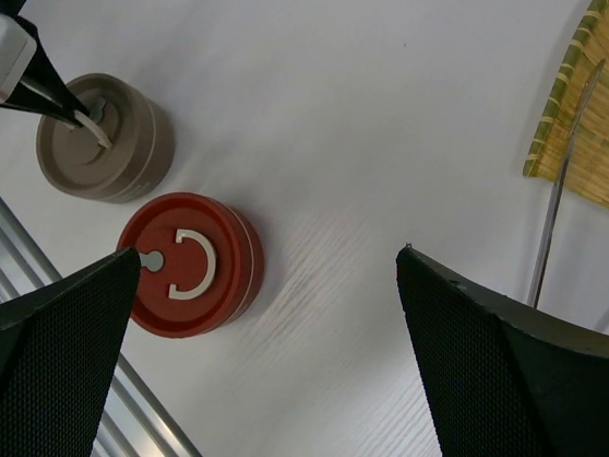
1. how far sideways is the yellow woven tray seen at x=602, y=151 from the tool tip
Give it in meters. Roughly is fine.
0.24 right
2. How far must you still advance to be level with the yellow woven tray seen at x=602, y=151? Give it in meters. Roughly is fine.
0.14
